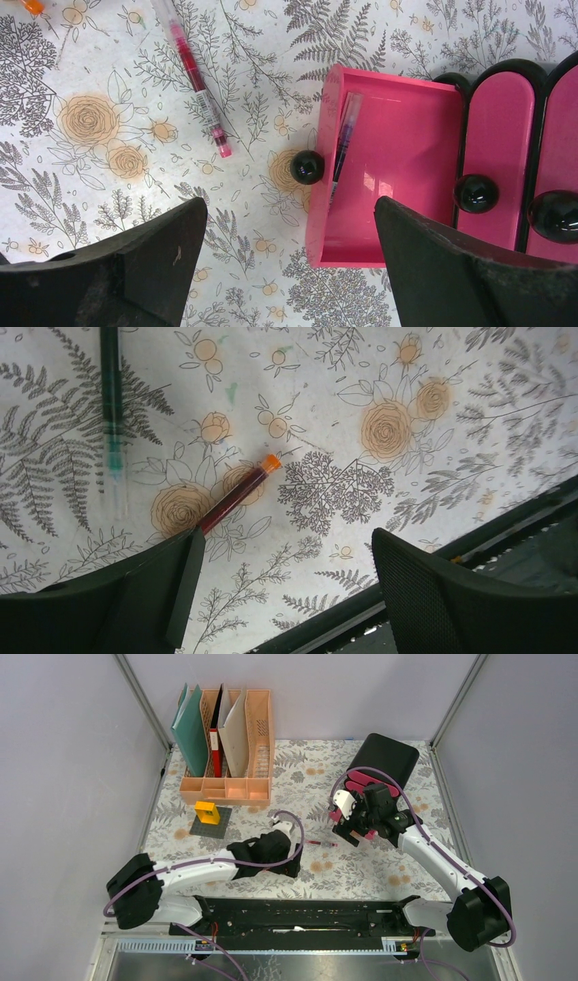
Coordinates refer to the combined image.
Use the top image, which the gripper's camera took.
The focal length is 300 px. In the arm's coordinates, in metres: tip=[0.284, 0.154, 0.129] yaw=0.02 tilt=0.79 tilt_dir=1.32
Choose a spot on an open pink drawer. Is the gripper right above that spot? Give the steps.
Open pink drawer: at (402, 170)
Where the gripper would land: (257, 170)
Gap right in the image ≈ 0.146 m
Gap up in the image ≈ -0.005 m
Image right, in the arm's axes = (cos(yaw), sin(yaw)) = (cos(0.02), sin(0.02)) = (1.000, 0.020)
Image up, in the arm's axes = (-sin(yaw), cos(yaw)) = (-0.020, 1.000)
Move = gap right × image right + gap up × image up = 0.146 × (1.000, 0.020) + (-0.005) × (-0.020, 1.000) = (0.146, -0.002) m
Goal = tip + move = (0.284, 0.154) + (0.146, -0.002) = (0.430, 0.152) m
Length of the move = √(0.146² + (-0.002)²) = 0.146 m
Lined up (within 0.02 m)? 0.146 ≥ 0.02, so no
